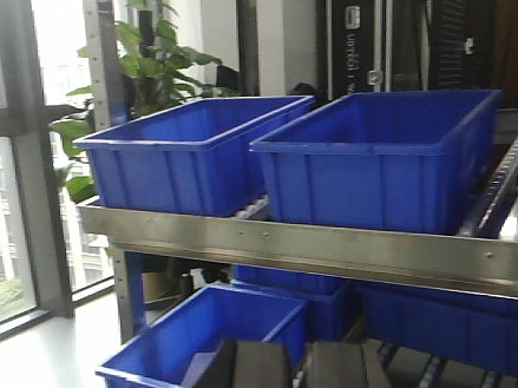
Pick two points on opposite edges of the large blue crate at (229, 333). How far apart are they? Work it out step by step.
Actual size ~ 53.5 cm
Endpoints: (107, 386), (304, 302)
Size in the image = sqrt((304 - 107)**2 + (386 - 302)**2) = 214 px
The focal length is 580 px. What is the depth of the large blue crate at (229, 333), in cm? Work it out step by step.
Distance from the camera = focal length * actual size / size in the image = 580 * 53.5 / 214 = 145.0 cm
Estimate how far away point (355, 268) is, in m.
0.959
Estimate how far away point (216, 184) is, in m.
1.113
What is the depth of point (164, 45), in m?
2.528
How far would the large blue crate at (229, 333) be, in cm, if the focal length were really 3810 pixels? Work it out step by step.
Distance from the camera = focal length * actual size / size in the image = 3810 * 53.5 / 214 = 952.5 cm
